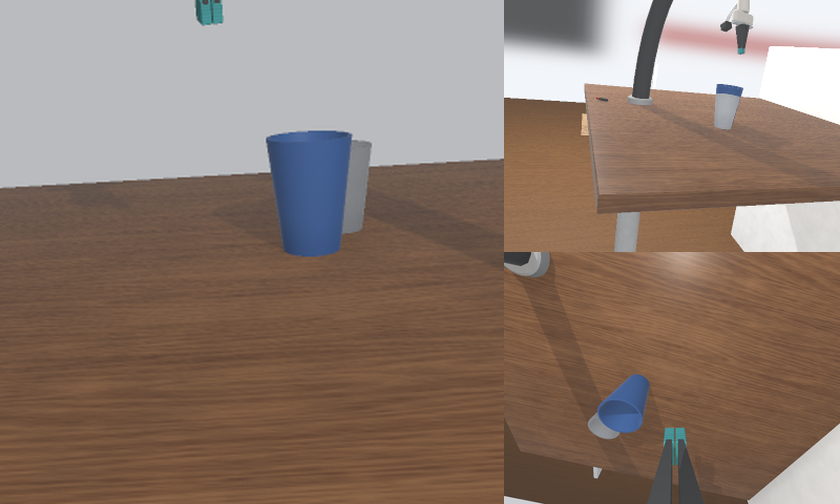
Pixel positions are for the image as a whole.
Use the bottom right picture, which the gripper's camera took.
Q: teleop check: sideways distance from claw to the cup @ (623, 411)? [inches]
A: 4.5 inches to the left
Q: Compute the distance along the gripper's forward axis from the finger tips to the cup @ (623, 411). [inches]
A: 7.2 inches
